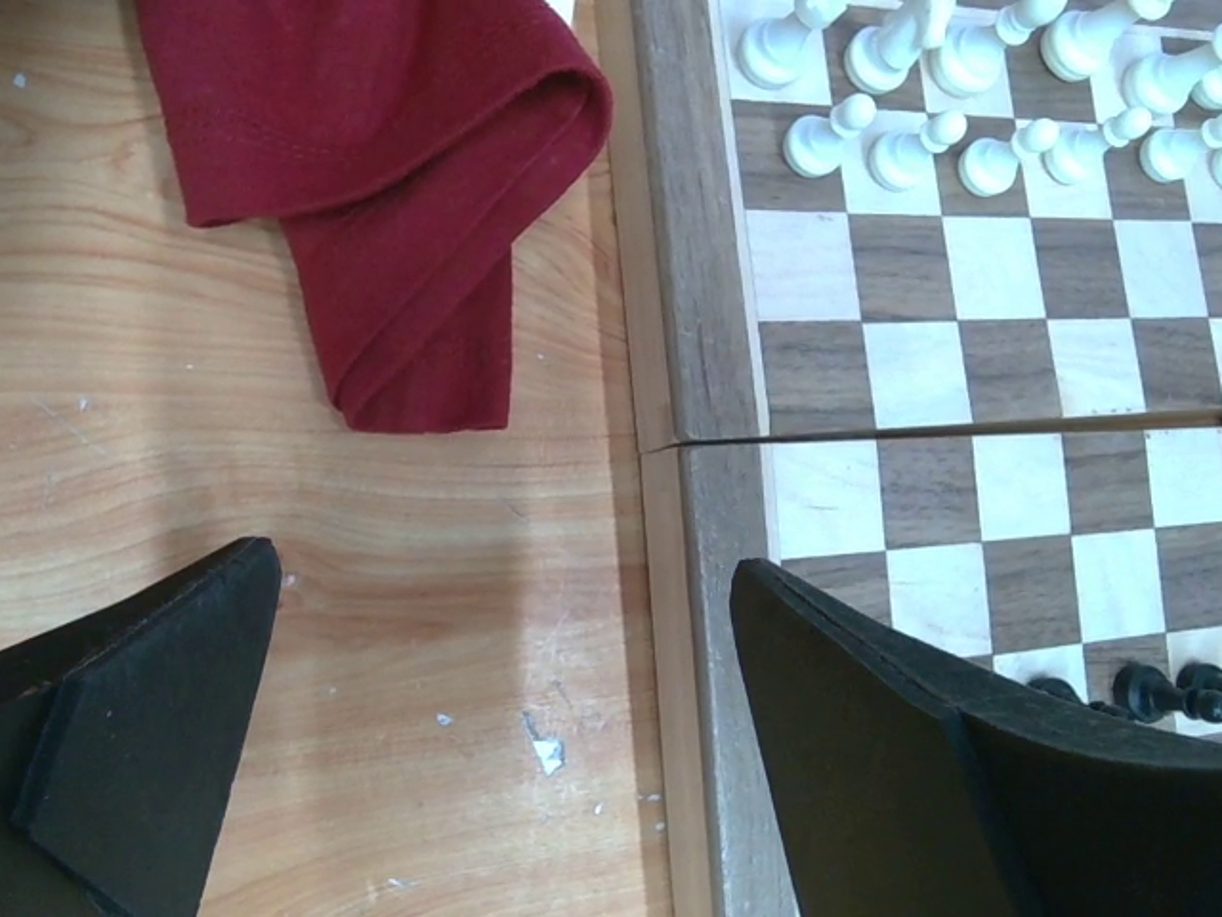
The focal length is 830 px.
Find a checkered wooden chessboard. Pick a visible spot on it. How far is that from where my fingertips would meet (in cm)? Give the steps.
Where the fingertips would meet: at (501, 569), depth ~ 14.9 cm
Checkered wooden chessboard: at (1060, 553), depth ~ 22.4 cm
Forward = object depth - fingertip depth = 22.4 - 14.9 = 7.5 cm
Right of the fingertips ~ 15.3 cm
Down from the fingertips ~ 0.5 cm
Total distance = sqrt(forward**2 + right**2 + down**2) = sqrt(7.5**2 + 15.3**2 + 0.5**2) = 17.0 cm
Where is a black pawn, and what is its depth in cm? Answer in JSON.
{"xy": [1146, 692], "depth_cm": 22.0}
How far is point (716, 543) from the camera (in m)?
0.20
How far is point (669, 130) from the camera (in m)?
0.21
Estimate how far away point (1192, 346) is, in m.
0.24
